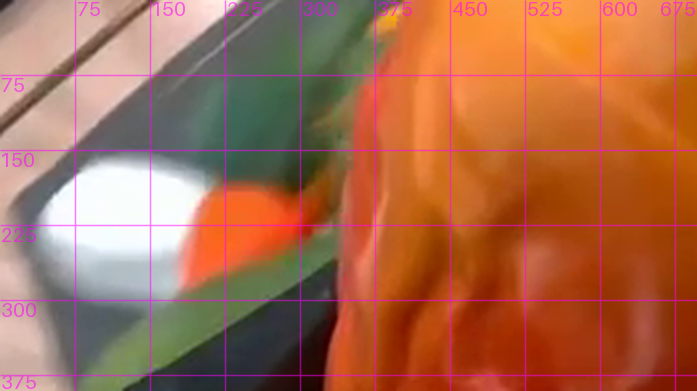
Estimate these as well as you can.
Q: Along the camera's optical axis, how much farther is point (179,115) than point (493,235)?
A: 42 centimeters.
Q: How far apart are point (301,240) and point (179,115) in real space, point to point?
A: 27 centimeters.
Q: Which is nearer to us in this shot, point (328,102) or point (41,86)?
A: Point (328,102).
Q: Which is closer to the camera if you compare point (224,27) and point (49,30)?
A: Point (224,27).
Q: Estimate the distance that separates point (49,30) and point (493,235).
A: 57 centimeters.
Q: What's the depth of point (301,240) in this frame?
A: 23 centimeters.
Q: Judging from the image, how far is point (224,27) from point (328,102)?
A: 24 centimeters.
